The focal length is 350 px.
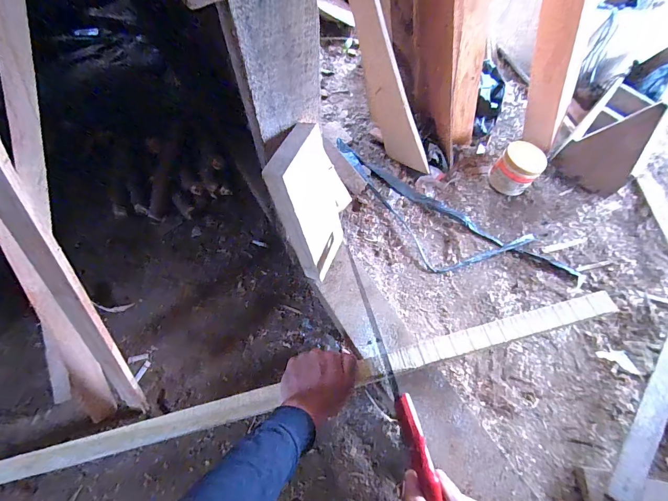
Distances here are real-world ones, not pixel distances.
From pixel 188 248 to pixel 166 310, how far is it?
13.1 centimetres

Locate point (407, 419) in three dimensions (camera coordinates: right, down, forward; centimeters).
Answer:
(8.1, 18.6, 38.0)

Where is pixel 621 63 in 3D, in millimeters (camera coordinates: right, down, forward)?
(921, -600, 1108)

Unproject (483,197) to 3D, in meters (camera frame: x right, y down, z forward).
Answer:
(0.378, -0.132, 0.870)

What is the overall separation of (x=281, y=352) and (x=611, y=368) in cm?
64.6

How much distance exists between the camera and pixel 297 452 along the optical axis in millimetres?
380

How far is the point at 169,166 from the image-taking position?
0.73 meters

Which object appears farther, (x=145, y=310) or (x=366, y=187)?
(x=366, y=187)

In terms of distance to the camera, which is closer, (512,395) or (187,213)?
(512,395)

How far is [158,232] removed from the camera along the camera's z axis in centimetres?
70.6

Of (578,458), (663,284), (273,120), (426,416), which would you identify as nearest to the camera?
(273,120)

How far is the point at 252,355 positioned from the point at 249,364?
0.051 feet

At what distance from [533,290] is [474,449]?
16.96 inches

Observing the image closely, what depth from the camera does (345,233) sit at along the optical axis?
29.37 inches

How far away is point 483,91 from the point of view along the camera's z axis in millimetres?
891

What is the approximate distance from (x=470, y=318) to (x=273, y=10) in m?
0.63

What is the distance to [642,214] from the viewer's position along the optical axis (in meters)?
0.87

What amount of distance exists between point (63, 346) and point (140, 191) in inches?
14.98

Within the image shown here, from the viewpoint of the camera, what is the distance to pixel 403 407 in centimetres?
38.7

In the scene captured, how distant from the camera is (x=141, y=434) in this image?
0.49 metres

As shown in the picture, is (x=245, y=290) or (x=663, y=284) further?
(x=663, y=284)

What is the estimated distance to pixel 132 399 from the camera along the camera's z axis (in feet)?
1.68

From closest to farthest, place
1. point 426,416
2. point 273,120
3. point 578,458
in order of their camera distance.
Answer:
point 273,120 < point 426,416 < point 578,458
